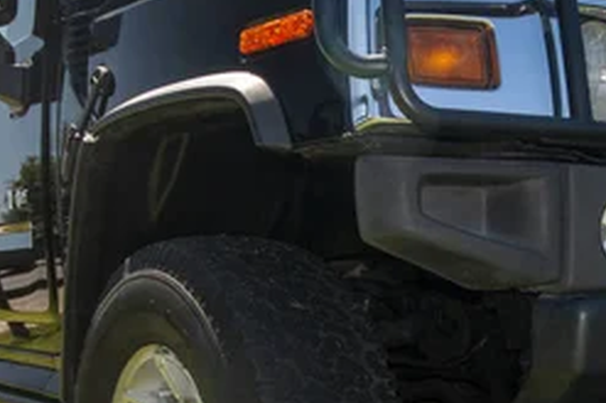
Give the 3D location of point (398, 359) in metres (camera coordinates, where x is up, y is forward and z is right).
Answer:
(-0.34, 2.34, 0.20)

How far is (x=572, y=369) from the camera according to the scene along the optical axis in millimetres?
1768

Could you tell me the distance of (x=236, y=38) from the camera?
2.14 metres

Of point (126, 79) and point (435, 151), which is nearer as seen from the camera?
point (435, 151)

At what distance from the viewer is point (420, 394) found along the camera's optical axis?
2.36m

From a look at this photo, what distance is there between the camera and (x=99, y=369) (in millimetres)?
2398

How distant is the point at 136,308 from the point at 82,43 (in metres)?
0.87

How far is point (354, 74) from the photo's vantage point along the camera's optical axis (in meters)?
1.75

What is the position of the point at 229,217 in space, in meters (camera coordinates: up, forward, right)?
(-0.04, 2.60, -0.17)

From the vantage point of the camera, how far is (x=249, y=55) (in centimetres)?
208

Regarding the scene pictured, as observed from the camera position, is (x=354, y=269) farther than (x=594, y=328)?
Yes

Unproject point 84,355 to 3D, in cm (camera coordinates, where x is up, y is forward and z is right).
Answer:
(-33, 244, -47)

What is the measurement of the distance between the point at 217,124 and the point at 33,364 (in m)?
1.30

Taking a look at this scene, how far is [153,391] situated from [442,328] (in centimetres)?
63

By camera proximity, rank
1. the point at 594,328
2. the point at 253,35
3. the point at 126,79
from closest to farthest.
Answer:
the point at 594,328 → the point at 253,35 → the point at 126,79

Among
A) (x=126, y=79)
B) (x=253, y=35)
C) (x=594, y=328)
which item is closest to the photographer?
(x=594, y=328)

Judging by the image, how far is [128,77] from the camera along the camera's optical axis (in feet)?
8.15

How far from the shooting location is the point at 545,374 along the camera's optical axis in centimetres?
181

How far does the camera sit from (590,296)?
5.86ft

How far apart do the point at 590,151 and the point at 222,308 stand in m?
0.70

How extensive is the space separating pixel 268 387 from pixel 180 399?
44 cm

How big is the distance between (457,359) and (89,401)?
799 mm

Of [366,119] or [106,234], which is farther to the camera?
[106,234]
